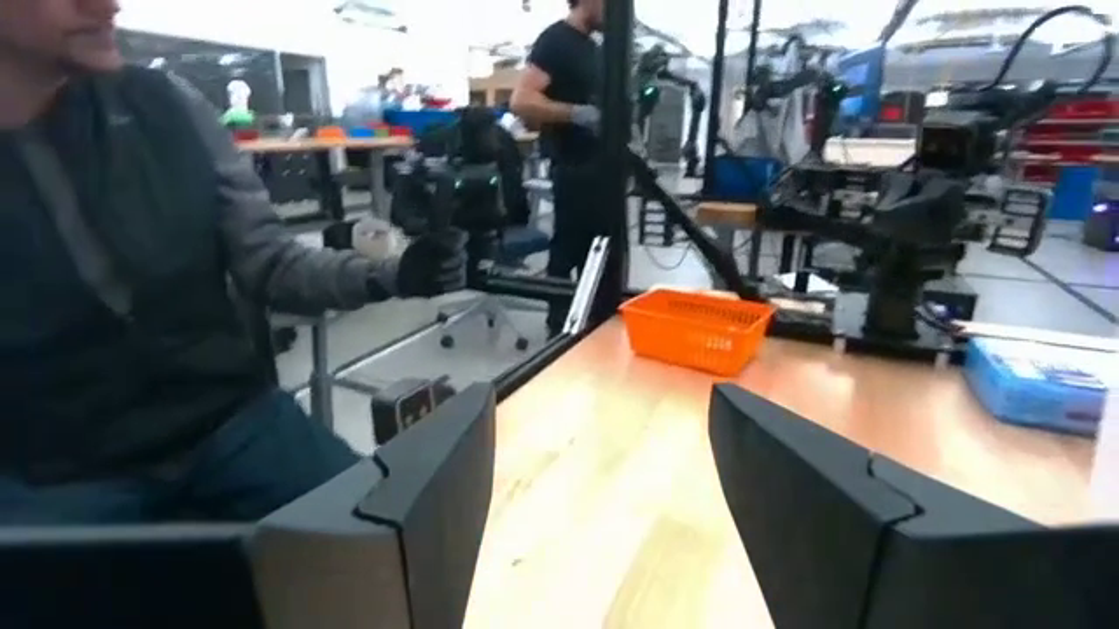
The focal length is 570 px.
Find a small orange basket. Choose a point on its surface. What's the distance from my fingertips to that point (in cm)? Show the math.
Where the fingertips would meet: pixel (614, 411), depth ≈ 10.9 cm
Small orange basket: pixel (696, 331), depth ≈ 61.8 cm
Ahead = object depth − fingertip depth = 61.8 − 10.9 = 50.9 cm
Right of the fingertips ≈ 13.9 cm
Down from the fingertips ≈ 0.0 cm
Total distance = √(ahead² + right² + down²) = √(50.9² + 13.9² + 0.0²) = 52.8 cm
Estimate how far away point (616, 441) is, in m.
0.488
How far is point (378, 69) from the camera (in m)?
4.585
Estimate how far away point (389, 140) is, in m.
3.584
